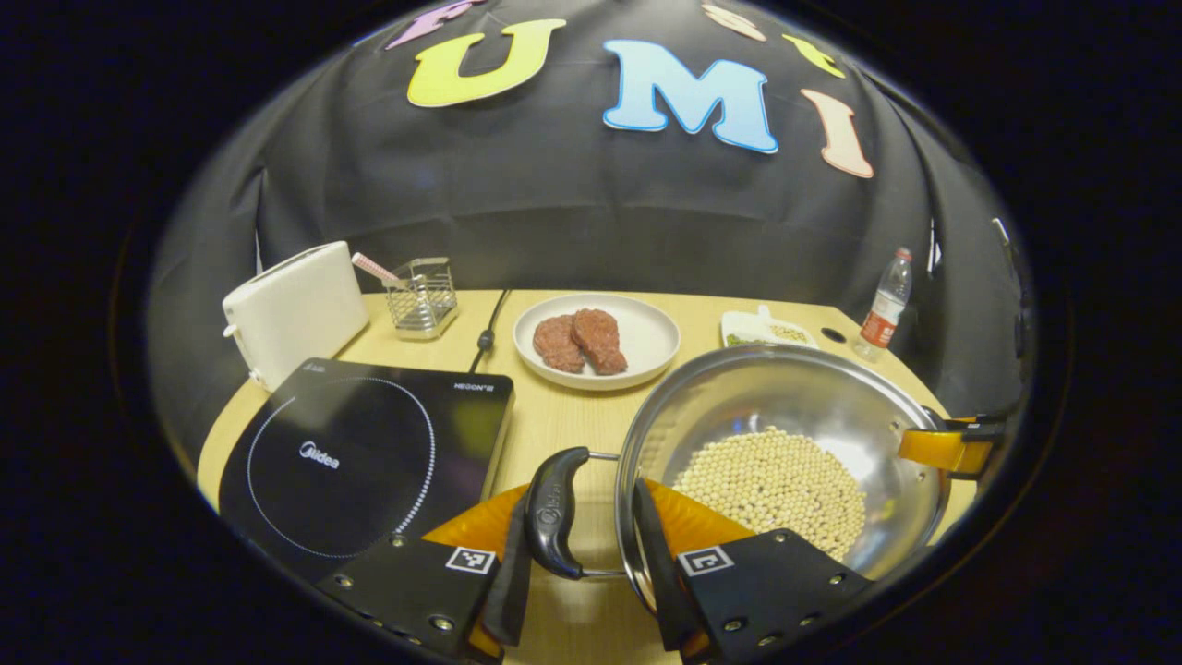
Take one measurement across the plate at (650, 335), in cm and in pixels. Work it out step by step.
Actual size ≈ 21.5 cm
Edges: (515, 342), (680, 342)
Size in pixels = 680 − 515 = 165 px
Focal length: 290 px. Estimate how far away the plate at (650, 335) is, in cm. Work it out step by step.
Depth = focal length × actual size ÷ size in pixels = 290 × 21.5 ÷ 165 = 37.8 cm
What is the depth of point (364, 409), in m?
0.19
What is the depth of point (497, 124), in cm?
38.4
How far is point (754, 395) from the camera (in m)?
0.24
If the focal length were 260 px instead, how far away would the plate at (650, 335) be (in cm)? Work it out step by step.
Depth = focal length × actual size ÷ size in pixels = 260 × 21.5 ÷ 165 = 33.9 cm
